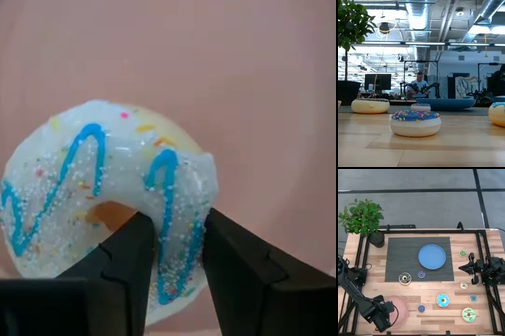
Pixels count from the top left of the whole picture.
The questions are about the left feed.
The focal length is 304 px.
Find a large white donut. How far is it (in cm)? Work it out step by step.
Position in the image: (103, 196)
Endpoints: (8, 162), (202, 238)
Apparent size = sqrt((202 - 8)^2 + (238 - 162)^2) = 208 px
Real size ≈ 7.3 cm
Depth = focal length * real size / apparent size = 304 * 7.3 / 208 = 10.7 cm
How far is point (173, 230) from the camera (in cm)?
9.6
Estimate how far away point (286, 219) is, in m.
0.14
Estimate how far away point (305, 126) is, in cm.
13.7
